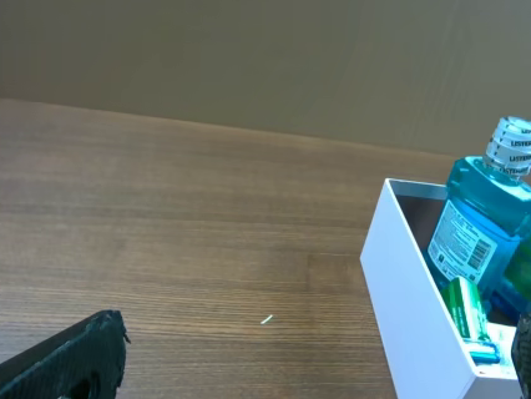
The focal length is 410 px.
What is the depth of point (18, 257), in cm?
31.6
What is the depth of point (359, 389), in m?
0.277
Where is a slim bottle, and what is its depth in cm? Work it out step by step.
Position in the image: (492, 206)
Edge pixels: (466, 277), (522, 120)
Apparent size = √((522 - 466)² + (277 - 120)²) = 167 px
Real size ≈ 12.5 cm
Depth = focal length · real size / apparent size = 410 · 12.5 / 167 = 30.7 cm
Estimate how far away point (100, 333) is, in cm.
8.5
